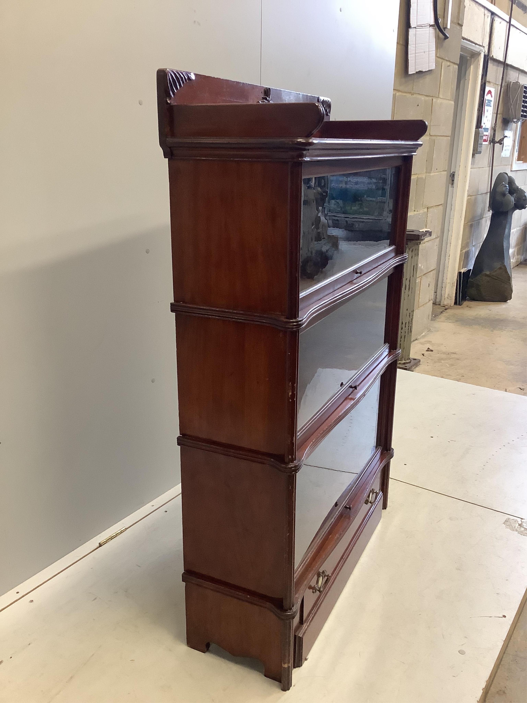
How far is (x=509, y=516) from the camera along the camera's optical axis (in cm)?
196

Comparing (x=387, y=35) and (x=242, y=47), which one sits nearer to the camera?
(x=242, y=47)

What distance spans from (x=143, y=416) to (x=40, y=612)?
0.64 m

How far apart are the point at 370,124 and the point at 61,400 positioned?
1149 millimetres

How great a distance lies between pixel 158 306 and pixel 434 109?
291 cm

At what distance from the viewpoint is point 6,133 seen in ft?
4.34

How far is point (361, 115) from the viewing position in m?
2.80

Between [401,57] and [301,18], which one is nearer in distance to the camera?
[301,18]

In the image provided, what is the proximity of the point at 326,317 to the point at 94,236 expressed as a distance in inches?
28.3

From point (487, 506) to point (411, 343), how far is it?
244cm

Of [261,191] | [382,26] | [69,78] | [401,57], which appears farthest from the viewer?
[401,57]

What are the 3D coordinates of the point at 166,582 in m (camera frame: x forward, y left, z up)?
(1.62, 0.28, -0.66)

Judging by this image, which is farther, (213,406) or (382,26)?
(382,26)

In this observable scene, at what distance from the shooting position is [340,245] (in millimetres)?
1311

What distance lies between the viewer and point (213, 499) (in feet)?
4.18

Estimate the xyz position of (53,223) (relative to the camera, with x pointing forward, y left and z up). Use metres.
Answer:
(1.48, 0.55, 0.33)

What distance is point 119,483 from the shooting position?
184 centimetres

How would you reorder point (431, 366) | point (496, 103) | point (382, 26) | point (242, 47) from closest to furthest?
1. point (242, 47)
2. point (382, 26)
3. point (431, 366)
4. point (496, 103)

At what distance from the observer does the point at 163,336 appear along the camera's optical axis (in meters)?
1.91

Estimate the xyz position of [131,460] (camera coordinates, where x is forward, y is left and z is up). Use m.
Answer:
(1.87, 0.44, -0.36)

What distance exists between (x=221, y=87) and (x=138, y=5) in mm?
555

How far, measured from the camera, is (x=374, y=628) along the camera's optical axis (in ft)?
4.84

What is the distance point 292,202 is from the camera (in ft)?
3.27
